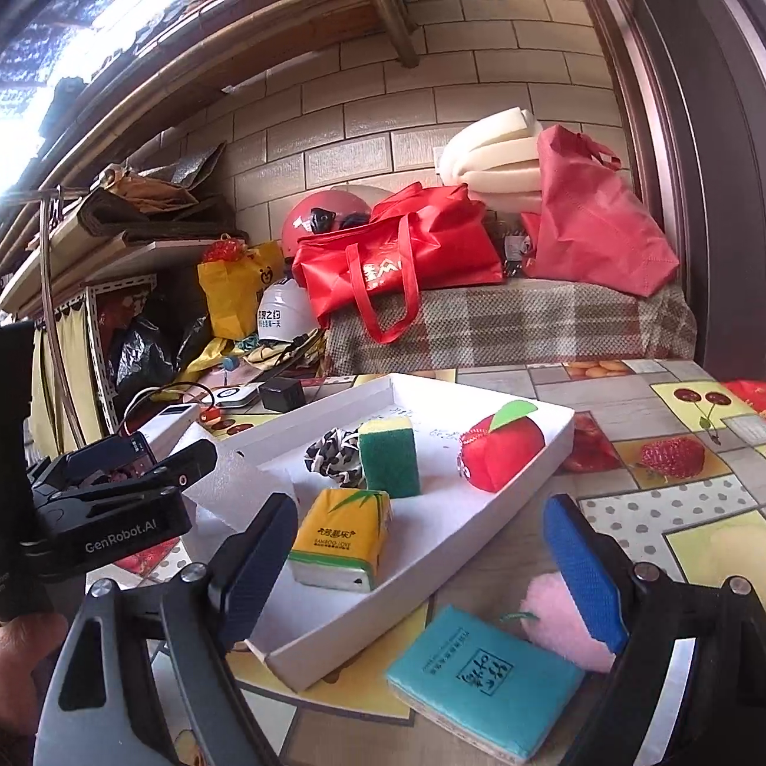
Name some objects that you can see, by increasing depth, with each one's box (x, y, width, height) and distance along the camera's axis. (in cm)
1. teal tissue packet: [387, 607, 198, 156], 10.8 cm
2. pink plush ball: [520, 573, 95, 100], 12.5 cm
3. white shallow box: [223, 375, 351, 316], 16.7 cm
4. yellow tissue packet: [288, 488, 104, 104], 20.0 cm
5. red apple plush: [458, 400, 87, 92], 25.3 cm
6. green and yellow sponge: [359, 417, 62, 82], 26.8 cm
7. black and white scrunchie: [305, 428, 60, 60], 31.1 cm
8. red tote bag: [523, 126, 156, 171], 53.9 cm
9. red tote bag: [293, 183, 210, 161], 60.9 cm
10. red helmet: [281, 190, 90, 67], 76.2 cm
11. yellow bag: [197, 242, 86, 99], 80.6 cm
12. white cap: [257, 278, 61, 64], 81.9 cm

